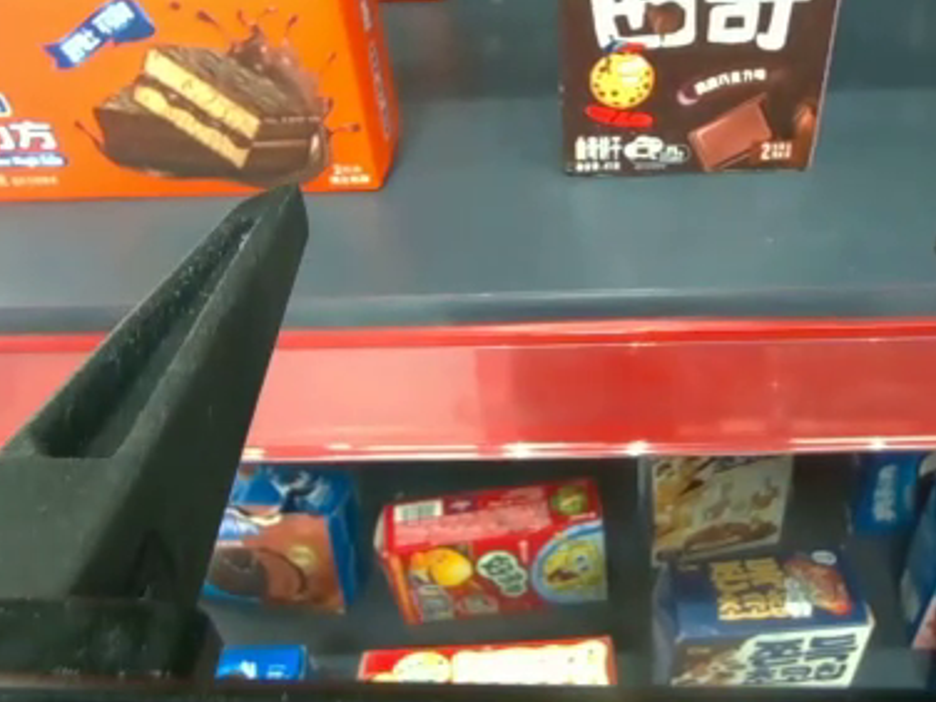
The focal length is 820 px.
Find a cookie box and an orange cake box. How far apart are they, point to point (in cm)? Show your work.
Cookie box: pixel (494, 551), depth: about 58.1 cm
Orange cake box: pixel (100, 41), depth: about 27.0 cm
Offset across the image: about 29.9 cm
Depth offset = 58.1 - 27.0 = 31.1 cm
Straight-line distance = sqrt(offset across the image^2 + depth offset^2) = sqrt(29.9^2 + 31.1^2) = 43.1 cm
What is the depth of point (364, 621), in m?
0.610
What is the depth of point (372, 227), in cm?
28.1
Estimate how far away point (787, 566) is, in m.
0.499
